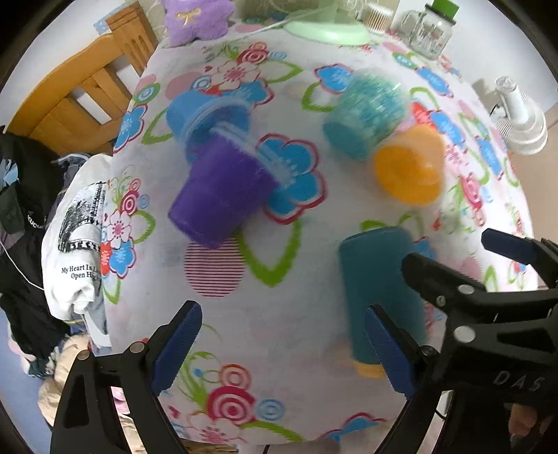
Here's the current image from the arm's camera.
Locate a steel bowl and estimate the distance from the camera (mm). I don't see a steel bowl.
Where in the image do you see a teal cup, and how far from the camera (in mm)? (379, 293), 133 mm
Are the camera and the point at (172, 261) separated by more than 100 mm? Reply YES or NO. YES
